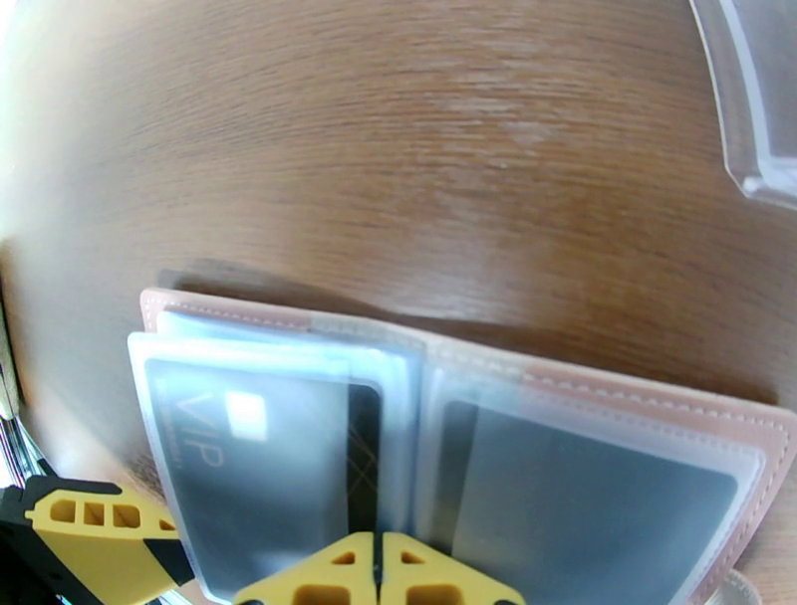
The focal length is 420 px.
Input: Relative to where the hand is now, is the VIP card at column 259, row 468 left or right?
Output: Left.
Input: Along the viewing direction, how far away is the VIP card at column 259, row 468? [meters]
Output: 0.079m.
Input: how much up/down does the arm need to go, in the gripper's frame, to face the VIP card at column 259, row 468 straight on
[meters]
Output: 0.024m up.
